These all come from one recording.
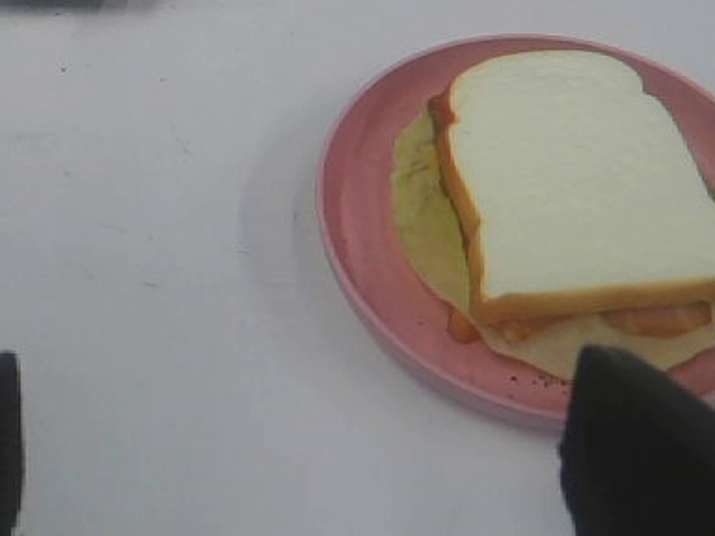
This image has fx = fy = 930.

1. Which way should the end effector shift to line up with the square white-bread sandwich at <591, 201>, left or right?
Right
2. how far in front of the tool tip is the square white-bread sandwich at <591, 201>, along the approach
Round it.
About 25 cm
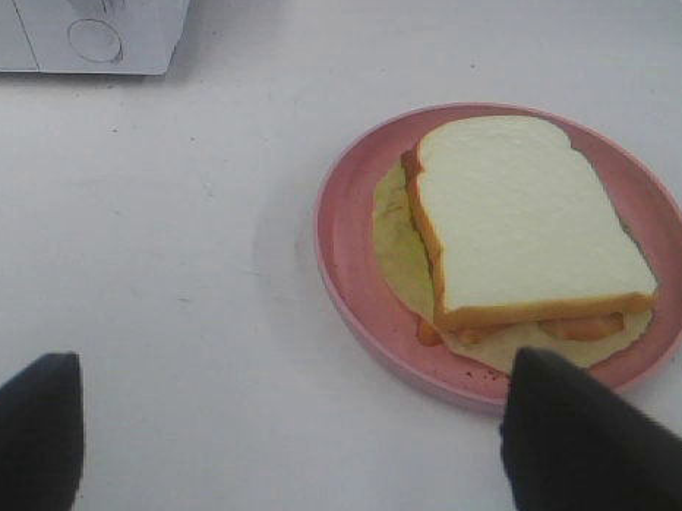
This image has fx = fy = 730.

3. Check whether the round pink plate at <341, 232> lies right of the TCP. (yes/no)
Yes
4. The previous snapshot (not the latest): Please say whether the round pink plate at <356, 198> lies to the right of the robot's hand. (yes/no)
Yes
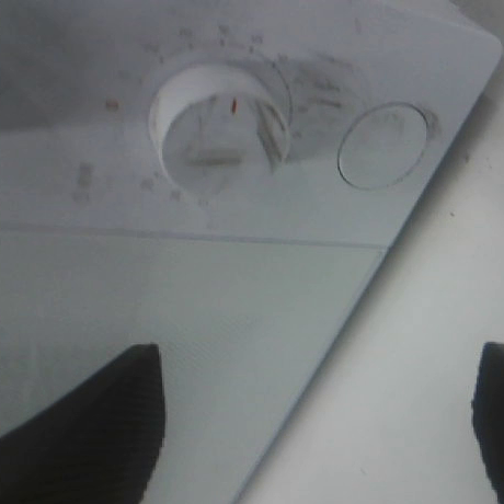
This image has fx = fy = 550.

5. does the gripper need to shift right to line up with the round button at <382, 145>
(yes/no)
Yes
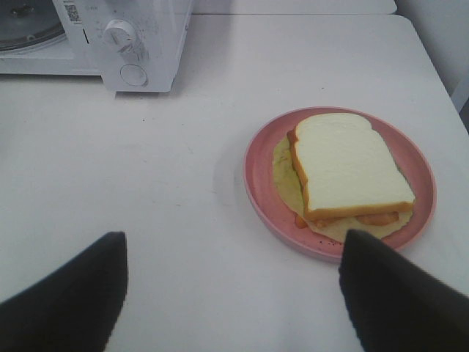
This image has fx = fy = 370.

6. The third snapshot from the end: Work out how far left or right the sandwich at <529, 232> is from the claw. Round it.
Right 13 cm
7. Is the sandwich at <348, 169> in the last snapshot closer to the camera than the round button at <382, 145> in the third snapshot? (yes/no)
No
